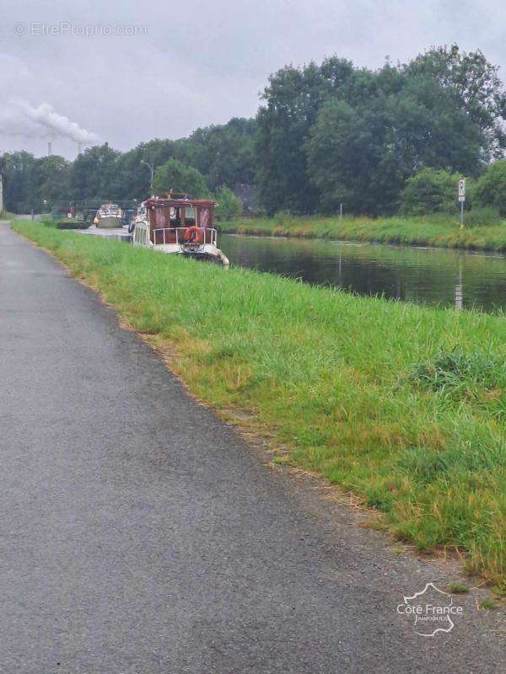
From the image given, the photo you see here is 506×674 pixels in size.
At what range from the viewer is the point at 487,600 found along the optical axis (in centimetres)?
389

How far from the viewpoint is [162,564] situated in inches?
168

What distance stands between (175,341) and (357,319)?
218 cm

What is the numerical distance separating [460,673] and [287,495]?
2.15 m

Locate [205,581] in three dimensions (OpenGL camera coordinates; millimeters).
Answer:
(-207, -1063, -4090)

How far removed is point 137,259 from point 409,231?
3489cm

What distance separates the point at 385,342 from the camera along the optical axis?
9.19m

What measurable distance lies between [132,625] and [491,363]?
468 cm

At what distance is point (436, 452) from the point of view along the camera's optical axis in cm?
555

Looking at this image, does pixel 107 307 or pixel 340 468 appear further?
pixel 107 307

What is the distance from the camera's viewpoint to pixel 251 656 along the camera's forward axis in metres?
3.42

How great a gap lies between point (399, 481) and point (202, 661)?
2.17m

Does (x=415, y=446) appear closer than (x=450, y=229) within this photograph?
Yes

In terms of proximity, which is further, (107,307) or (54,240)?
(54,240)

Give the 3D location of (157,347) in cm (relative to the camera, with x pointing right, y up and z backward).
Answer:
(-113, -12, -1112)

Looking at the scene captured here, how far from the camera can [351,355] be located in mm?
8844

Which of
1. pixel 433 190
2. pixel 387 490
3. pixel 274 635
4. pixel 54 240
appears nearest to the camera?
pixel 274 635

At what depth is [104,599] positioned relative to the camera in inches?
153

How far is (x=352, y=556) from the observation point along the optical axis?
14.6 feet

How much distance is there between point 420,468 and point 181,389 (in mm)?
3563

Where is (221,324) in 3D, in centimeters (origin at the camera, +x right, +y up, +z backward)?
(-37, 14, -1107)

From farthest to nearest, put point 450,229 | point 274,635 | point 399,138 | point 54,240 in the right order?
point 399,138, point 450,229, point 54,240, point 274,635

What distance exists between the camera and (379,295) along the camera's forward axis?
72.1 feet
